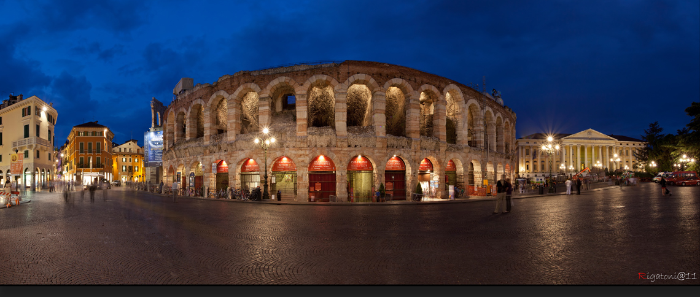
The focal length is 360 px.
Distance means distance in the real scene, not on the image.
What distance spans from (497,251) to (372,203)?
15343 millimetres

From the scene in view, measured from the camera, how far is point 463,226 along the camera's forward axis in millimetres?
12184

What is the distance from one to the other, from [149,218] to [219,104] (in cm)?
1985

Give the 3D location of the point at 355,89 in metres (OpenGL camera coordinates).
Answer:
(0.48, 4.84, -29.15)

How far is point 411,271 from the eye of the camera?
22.3ft

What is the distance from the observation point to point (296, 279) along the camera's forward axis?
21.1ft

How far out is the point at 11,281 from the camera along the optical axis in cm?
650

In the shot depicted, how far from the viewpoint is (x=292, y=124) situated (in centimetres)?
2733

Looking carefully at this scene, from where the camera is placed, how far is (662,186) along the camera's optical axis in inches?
966

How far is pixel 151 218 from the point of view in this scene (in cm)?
1458

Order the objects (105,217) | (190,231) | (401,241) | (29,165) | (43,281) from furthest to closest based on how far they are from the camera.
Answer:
(29,165) → (105,217) → (190,231) → (401,241) → (43,281)

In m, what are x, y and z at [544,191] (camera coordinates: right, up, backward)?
(20.94, -4.58, -38.06)

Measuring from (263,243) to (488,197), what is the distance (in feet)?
73.5

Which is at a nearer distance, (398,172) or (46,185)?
(398,172)

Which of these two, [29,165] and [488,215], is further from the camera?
[29,165]

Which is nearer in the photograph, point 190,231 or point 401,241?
point 401,241

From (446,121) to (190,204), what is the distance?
22.9 meters

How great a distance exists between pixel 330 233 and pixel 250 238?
2.35 metres

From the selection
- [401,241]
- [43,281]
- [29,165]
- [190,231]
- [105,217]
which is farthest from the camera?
[29,165]

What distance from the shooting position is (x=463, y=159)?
3037 centimetres

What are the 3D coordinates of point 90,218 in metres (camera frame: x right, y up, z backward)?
(-10.50, -2.84, -14.57)

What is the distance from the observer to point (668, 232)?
10009mm

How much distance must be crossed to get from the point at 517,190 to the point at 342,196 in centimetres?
2535
